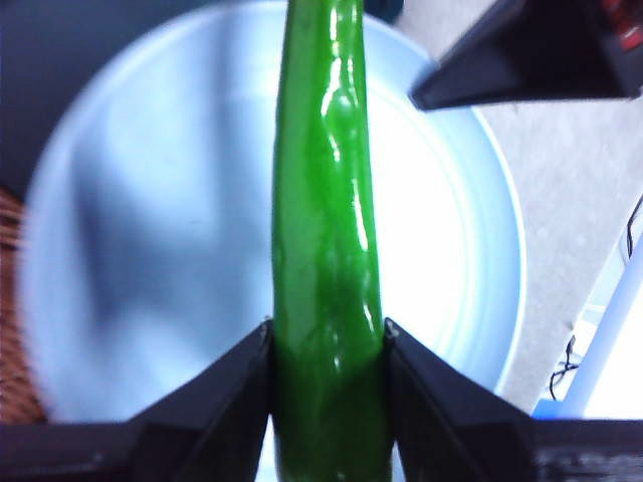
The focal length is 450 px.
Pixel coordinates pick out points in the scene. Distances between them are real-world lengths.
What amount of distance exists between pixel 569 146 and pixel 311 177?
31.2cm

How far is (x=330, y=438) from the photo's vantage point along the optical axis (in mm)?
112

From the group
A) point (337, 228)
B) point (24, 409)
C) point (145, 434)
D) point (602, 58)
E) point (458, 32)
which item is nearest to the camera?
point (145, 434)

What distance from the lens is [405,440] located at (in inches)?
4.17

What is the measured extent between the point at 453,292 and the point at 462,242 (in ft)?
0.108

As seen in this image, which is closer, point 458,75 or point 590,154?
point 458,75

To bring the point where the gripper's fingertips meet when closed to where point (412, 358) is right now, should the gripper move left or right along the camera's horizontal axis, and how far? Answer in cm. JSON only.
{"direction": "right", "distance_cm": 1.9}

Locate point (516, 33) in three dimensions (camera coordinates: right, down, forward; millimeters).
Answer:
(66, -73, 161)

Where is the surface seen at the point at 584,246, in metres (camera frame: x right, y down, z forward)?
(0.189, 0.004, 0.340)

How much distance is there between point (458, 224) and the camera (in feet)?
0.953

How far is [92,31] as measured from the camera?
9.81 inches

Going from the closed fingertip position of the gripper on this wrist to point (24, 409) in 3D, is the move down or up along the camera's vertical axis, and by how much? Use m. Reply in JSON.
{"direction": "down", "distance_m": 0.049}

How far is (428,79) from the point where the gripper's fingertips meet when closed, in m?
0.121

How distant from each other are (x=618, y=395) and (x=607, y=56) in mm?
269

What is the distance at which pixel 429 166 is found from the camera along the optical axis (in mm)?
286

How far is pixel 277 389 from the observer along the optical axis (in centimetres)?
11.9

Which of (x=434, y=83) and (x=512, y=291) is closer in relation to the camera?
(x=434, y=83)

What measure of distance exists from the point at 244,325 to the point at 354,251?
122mm

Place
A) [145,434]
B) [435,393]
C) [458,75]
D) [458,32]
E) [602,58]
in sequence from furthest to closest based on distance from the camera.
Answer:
[458,32] → [458,75] → [602,58] → [435,393] → [145,434]

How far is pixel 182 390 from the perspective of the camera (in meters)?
0.090

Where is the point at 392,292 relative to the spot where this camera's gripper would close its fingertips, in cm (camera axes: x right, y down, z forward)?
(3.6, 0.2, 12.8)

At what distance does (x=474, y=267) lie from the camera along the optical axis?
0.953ft

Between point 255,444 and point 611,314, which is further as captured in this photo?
point 611,314

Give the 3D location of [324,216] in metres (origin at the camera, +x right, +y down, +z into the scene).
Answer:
(-0.001, -0.006, 0.112)

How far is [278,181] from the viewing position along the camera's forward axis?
0.118m

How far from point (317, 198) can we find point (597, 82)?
0.384 ft

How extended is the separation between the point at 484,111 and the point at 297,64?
25.2cm
